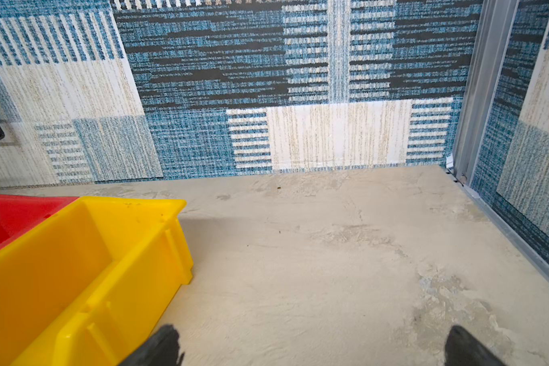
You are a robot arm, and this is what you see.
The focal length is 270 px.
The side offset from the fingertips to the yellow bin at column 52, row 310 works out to 235 millimeters left.
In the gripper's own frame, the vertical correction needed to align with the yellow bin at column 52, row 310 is 115 millimeters down.
